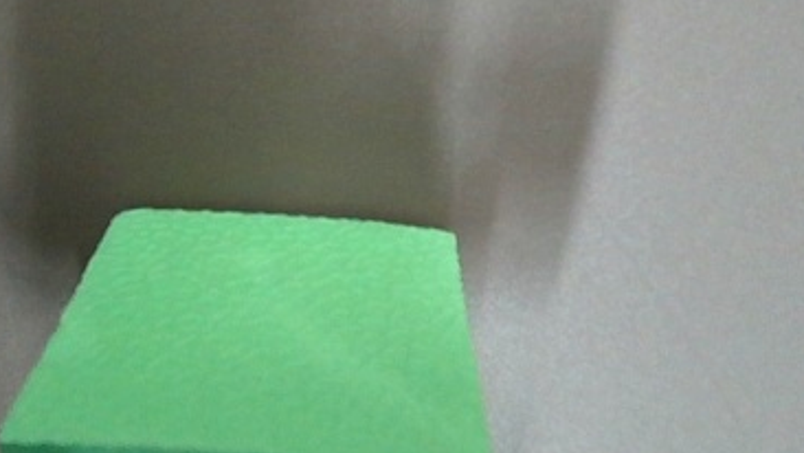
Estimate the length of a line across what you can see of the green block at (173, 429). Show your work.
Physical size ≈ 5.9 cm
Edges: (3, 429), (486, 429)
Size in pixels = 486 - 3 = 483 px
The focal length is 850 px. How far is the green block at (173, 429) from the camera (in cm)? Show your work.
Depth = focal length * physical size / size in pixels = 850 * 5.9 / 483 = 10.4 cm
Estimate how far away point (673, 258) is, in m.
0.159
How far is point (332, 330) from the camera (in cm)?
12.2
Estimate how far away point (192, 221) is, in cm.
15.3
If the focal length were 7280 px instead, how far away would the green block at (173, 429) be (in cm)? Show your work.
Depth = focal length * physical size / size in pixels = 7280 * 5.9 / 483 = 88.9 cm
